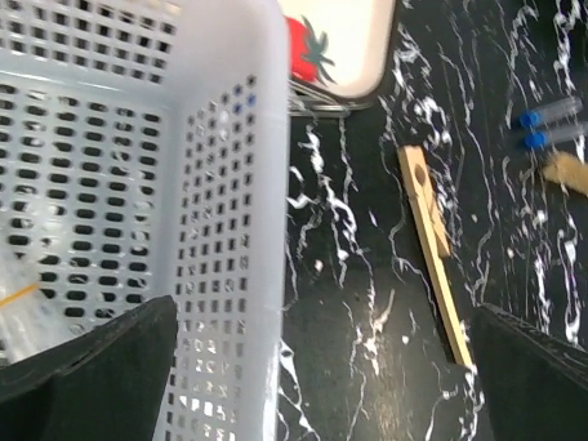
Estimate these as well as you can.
- Bucketing x into two bins where bin 0 is the left half, which does the wooden clothespin fall in, column 1 or column 0?
a) column 1
b) column 0
- a) column 1
- Would tapping the white basket at [102, 74] from the left move it closer to the middle of the image?
a) yes
b) no
- a) yes
- If the wooden clothespin switched sides relative to the gripper, would it end up on the camera's left?
a) yes
b) no
- a) yes
